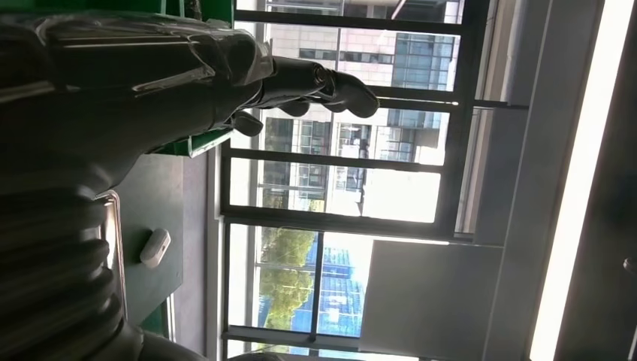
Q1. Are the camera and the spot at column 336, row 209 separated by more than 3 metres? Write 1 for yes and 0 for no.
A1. 0

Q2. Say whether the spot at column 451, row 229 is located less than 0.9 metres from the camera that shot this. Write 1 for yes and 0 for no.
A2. 0

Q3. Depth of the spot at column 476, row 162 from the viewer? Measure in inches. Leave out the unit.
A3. 77.8

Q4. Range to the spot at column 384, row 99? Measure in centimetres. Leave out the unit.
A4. 200.8

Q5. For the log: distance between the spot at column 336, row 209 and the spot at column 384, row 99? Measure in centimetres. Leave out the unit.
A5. 77.2

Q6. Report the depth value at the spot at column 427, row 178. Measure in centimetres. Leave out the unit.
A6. 206.8

